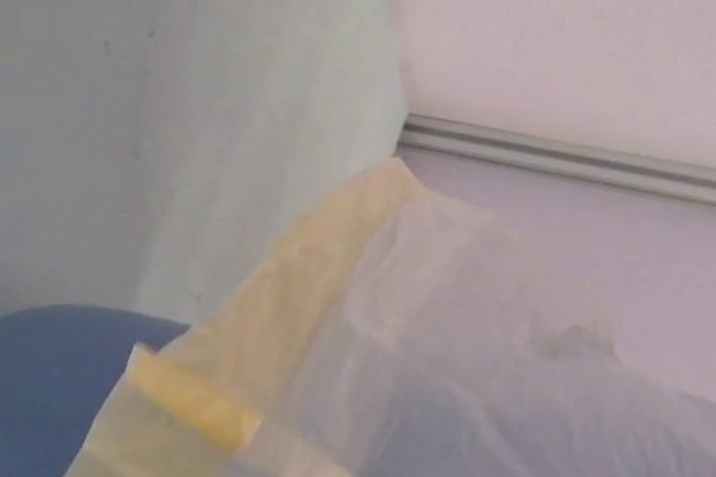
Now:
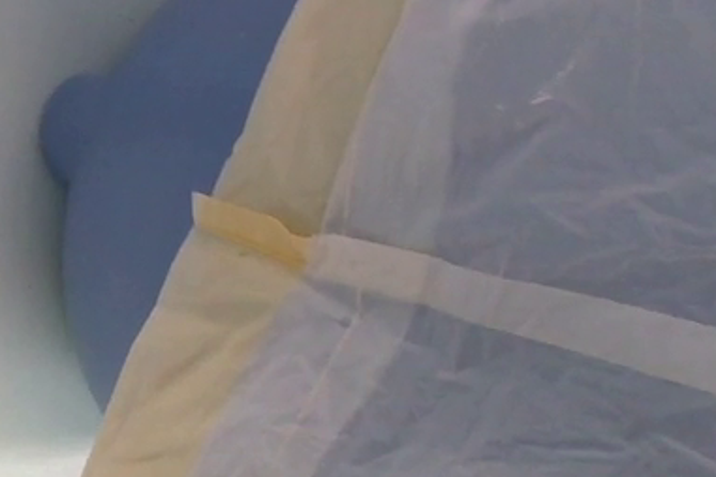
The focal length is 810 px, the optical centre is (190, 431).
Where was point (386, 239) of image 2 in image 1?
moved
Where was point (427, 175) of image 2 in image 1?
moved
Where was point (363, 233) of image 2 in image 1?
moved
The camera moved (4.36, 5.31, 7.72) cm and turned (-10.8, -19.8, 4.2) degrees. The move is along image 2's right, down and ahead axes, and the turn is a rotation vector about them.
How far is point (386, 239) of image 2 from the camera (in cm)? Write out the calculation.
Match in image 1: it moved, so can't triangulate
Depth by eye ≈ 15.1 cm
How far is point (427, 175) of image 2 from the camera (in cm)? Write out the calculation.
Match in image 1: it moved, so can't triangulate
Depth by eye ≈ 14.6 cm
